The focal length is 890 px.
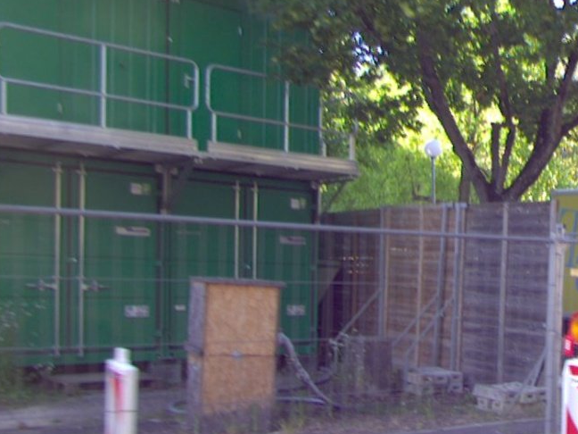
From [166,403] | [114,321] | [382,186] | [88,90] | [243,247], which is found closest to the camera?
[166,403]

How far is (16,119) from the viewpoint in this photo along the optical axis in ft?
35.5

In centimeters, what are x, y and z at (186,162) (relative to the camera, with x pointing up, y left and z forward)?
(67, 126, 1228)

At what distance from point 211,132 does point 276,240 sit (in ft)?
5.84

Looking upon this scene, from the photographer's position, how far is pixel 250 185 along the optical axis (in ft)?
44.7

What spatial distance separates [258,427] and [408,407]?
6.73 ft

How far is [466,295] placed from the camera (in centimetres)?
1193

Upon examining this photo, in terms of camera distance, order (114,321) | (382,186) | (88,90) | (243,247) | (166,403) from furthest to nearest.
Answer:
1. (382,186)
2. (243,247)
3. (114,321)
4. (88,90)
5. (166,403)

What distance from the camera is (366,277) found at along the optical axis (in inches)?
569

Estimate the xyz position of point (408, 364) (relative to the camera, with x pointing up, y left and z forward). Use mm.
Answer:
(-1936, -1606, 11974)

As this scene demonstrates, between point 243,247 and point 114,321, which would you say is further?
point 243,247

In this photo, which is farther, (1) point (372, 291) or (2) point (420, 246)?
(1) point (372, 291)

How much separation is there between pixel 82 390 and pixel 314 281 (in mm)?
3980

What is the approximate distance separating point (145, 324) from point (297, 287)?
7.92 ft

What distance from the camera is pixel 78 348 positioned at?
12.1 meters

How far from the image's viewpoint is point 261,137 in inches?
539

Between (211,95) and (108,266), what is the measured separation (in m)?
2.74

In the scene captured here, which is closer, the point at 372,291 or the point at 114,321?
the point at 114,321

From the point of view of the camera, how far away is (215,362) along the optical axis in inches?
351

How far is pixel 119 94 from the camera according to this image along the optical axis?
450 inches

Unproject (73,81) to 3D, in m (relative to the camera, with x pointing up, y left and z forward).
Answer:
(1.61, 2.62, 12.39)

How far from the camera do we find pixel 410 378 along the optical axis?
11.5m

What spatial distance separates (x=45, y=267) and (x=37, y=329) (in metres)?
0.76
